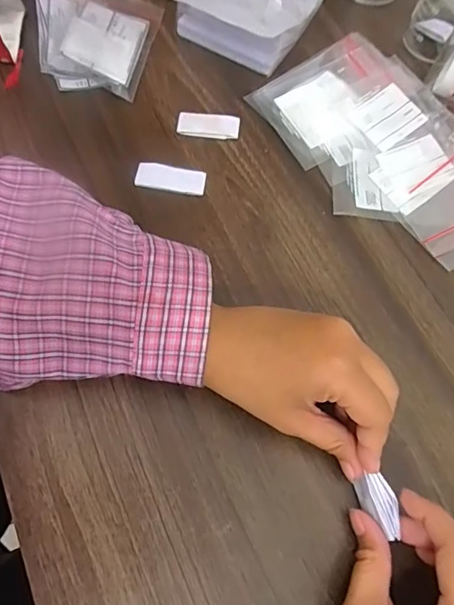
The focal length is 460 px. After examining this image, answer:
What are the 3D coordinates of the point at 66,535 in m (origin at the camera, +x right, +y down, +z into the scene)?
(-0.084, 0.121, 0.233)

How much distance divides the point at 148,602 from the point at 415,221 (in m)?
0.282

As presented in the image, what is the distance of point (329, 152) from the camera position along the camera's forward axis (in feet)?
1.120

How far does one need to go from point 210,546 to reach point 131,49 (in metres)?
0.343

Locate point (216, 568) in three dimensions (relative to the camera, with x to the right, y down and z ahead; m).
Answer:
(-0.006, 0.136, 0.235)

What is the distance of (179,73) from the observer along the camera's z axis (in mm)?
358

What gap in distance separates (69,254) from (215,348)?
3.45 inches

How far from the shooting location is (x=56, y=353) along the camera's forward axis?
23.6 centimetres

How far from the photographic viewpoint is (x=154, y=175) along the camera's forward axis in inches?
12.50

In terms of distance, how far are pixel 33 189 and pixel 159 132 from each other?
0.392ft

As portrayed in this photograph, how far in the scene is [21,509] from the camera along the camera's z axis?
0.235 m

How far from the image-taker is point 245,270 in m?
0.302

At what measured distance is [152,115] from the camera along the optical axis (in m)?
0.340

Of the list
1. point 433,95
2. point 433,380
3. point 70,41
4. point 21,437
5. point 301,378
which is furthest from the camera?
point 433,95

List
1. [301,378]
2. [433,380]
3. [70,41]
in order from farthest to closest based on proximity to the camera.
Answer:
[70,41] > [433,380] > [301,378]

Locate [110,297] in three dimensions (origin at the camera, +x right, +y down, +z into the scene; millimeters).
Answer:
(-59, -2, 228)

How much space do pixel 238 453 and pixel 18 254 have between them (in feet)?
0.522

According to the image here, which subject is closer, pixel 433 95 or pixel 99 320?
pixel 99 320

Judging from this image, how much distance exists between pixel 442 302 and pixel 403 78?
0.598 ft

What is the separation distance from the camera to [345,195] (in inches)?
13.01

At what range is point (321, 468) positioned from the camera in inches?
10.25

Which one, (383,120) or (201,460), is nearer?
(201,460)
